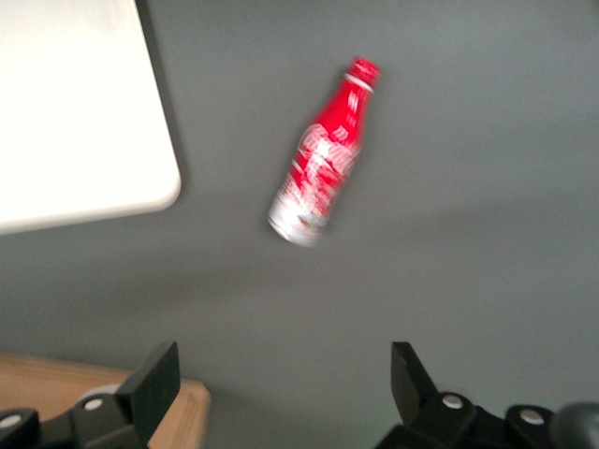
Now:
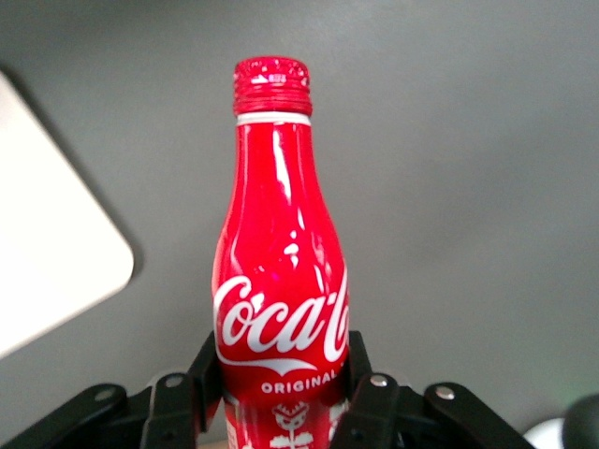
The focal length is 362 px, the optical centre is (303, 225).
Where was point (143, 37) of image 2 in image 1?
out of view
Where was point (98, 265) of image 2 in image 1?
[148, 185]
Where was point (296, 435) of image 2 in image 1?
moved
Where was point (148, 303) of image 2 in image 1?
[181, 240]
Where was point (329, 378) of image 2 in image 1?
moved
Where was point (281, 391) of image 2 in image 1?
moved
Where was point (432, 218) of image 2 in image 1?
[481, 259]
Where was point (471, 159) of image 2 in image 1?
[542, 217]
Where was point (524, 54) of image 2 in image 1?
out of view
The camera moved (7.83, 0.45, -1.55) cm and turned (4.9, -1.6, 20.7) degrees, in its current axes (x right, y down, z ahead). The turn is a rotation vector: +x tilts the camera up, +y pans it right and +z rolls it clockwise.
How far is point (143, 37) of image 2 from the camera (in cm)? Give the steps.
Same point in image 1: out of view, so can't triangulate
Depth ≈ 36.7 cm
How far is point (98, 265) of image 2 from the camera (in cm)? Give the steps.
Same point in image 1: (148, 185)
Lens distortion: small
With the camera's turn undone = (148, 185) rotated by (-4.9, 1.6, -20.7) degrees = (161, 271)
Shift in x = 161 - 98 = 63 px
Pixels from centre = 161 - 303 = -142 px
Depth = (focal length × move right - pixels from centre × move ahead) / shift = (362 × 7.83 - (-142) × (-1.55)) / 63 = (2834.46 - 220.1) / 63 = 2614.36 / 63 = 41.5 cm
